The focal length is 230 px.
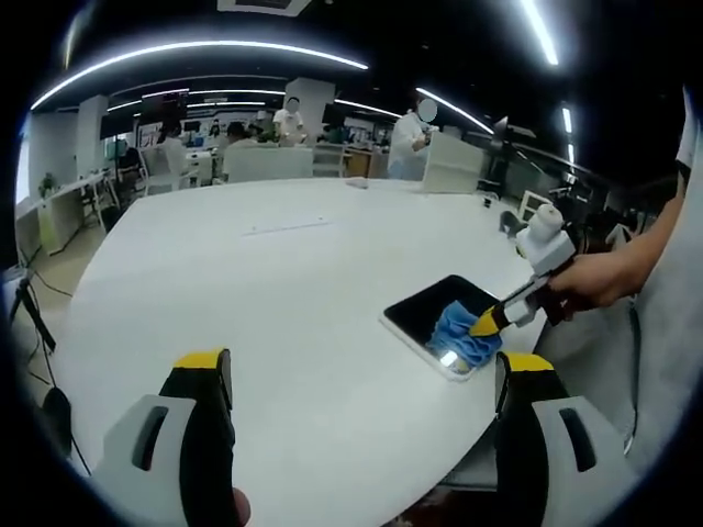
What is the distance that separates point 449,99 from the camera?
4.386 metres

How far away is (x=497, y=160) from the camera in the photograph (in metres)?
1.977

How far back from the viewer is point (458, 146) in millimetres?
1296

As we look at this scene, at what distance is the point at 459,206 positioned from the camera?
46.50 inches

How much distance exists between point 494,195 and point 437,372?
7.665 feet

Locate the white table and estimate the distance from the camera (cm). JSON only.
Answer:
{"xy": [253, 286], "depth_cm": 37.9}

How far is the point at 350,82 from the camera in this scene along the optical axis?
4.581 m

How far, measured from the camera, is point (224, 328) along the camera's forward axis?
0.282m

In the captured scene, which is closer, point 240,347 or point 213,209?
point 240,347

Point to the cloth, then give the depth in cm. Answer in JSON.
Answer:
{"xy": [457, 332], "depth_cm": 30.4}

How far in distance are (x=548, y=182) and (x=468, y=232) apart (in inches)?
247.99

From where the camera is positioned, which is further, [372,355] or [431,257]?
[431,257]

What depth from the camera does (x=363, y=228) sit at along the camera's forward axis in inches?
26.58

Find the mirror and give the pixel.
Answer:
[426, 311]

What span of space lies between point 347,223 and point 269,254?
0.944 feet

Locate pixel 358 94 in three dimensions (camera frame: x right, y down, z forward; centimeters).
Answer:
(-7.9, -427.1, 496.1)

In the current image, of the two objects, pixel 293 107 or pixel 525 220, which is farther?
pixel 293 107

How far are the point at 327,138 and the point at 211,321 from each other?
4225 mm

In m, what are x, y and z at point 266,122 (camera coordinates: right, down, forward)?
(-2.506, -3.601, 4.986)

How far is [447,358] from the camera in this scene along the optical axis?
286 mm
